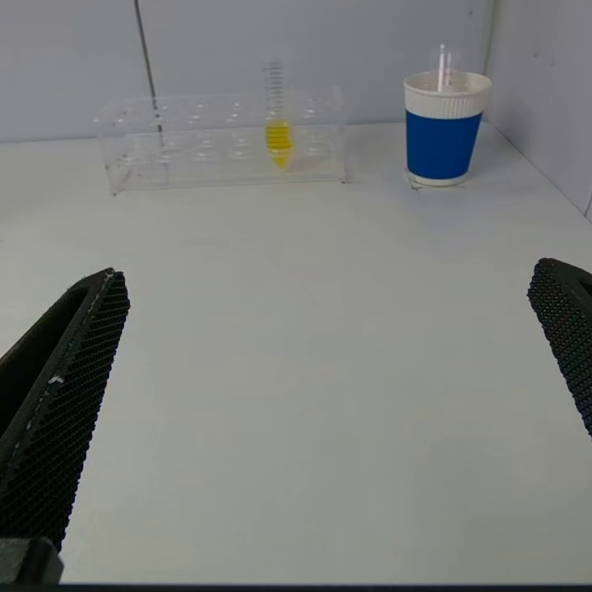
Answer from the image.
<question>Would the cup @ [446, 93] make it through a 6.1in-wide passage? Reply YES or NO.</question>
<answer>YES</answer>
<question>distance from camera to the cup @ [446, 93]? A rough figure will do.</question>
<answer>0.45m</answer>
